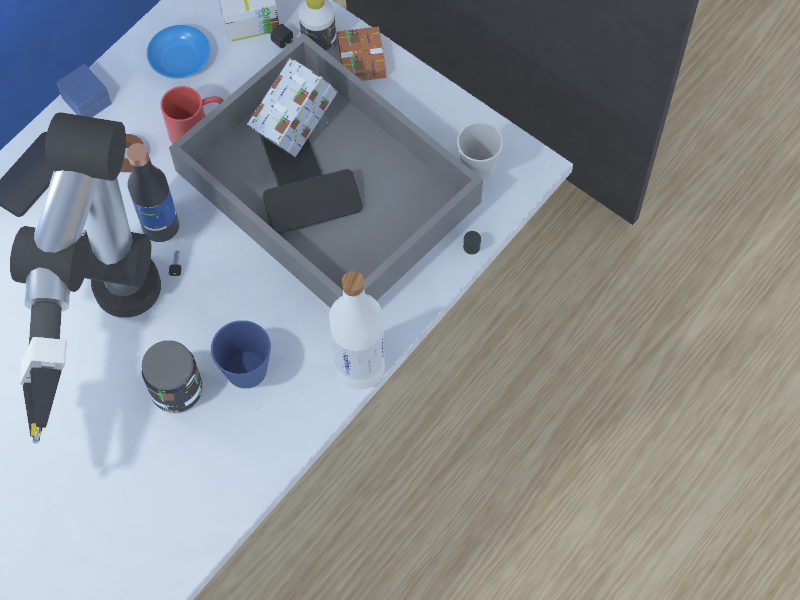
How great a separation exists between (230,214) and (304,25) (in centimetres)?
34.5

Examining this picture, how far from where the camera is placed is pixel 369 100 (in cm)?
249.9

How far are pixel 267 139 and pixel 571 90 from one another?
27.33 inches

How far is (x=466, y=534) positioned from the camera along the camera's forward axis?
289.8 cm

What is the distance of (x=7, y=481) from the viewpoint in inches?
90.30

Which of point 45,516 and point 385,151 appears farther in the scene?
point 385,151

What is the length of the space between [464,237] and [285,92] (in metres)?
0.364

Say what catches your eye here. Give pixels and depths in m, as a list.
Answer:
- bowl (178,51): 2.609 m
- cap (472,242): 2.422 m

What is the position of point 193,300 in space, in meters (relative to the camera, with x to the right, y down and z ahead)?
(-0.323, 0.001, 2.417)

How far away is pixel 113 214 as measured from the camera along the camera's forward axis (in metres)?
2.190

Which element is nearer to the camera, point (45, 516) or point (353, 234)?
point (45, 516)

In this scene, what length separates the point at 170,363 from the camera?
2259 millimetres

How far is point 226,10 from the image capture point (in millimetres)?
2555

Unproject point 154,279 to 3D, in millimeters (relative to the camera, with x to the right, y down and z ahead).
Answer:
(-380, -32, 2394)

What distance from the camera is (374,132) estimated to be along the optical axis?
8.332 feet

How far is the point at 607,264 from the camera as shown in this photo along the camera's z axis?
313.5 centimetres

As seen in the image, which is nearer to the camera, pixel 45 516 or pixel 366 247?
pixel 45 516

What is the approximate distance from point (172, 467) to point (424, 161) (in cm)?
64.1
